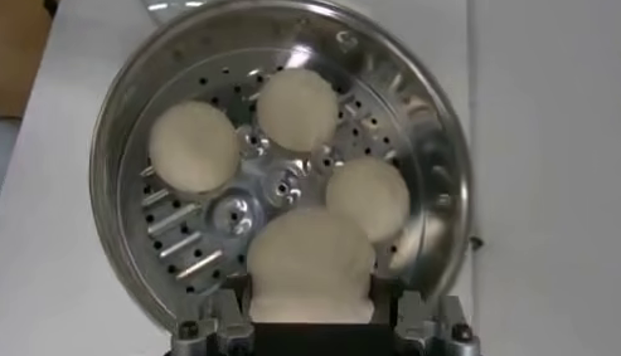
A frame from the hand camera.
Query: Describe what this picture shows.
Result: A gripper is over a round metal pan with holes in its base, which holds several pale, smooth, dough-like pieces on a light surface.
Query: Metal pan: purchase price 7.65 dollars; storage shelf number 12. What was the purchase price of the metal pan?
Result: 7.65 dollars
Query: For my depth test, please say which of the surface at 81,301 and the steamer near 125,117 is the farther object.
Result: The farther one is the surface at 81,301.
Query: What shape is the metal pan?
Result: Round
